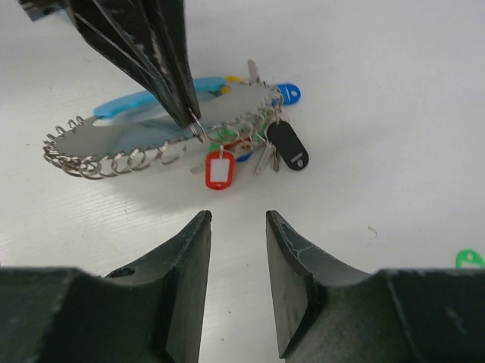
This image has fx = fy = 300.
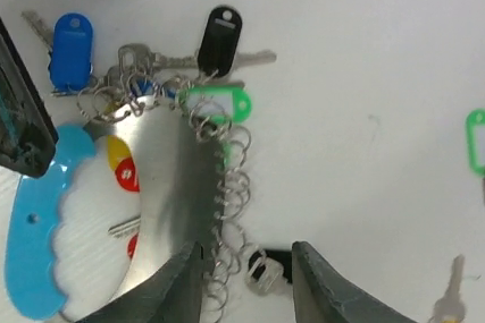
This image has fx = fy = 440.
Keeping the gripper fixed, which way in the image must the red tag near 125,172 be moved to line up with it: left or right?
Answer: right
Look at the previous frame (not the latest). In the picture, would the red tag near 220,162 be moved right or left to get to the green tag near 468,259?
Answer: right
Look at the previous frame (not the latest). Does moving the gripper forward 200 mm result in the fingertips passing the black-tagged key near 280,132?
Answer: yes
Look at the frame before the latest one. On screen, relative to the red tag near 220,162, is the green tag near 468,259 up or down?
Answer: down
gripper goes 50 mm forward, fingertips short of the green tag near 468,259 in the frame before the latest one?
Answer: no
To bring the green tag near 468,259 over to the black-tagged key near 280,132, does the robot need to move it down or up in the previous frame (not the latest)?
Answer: up
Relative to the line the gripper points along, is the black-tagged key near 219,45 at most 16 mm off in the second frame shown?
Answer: no
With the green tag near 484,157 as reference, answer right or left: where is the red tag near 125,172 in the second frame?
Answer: left
